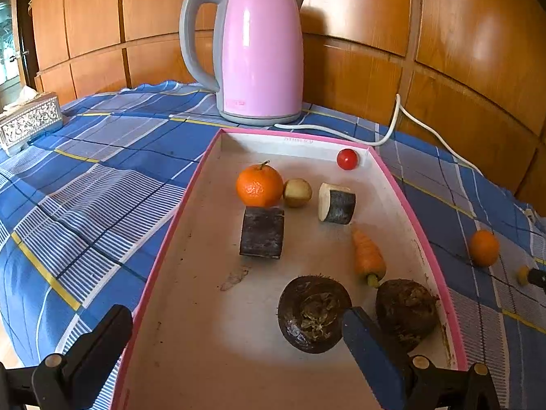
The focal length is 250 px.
Input: What's the distance from my viewpoint to the orange near [260, 185], in m?
Output: 0.195
Input: Give me the direct distance from the pink kettle near [255, 82] to the tray near [212, 386]. Measure in m.
Output: 0.363
Input: Would the small yellowish fruit near [298, 192] make it through a 0.01 m-wide passage?
Output: Nope
Input: Which is closer to the camera if you compare the small yellowish fruit near [298, 192] and the tray near [212, 386]?
Output: tray
Input: nearer the camera? the pink kettle or the carrot near [369, 262]
Output: carrot
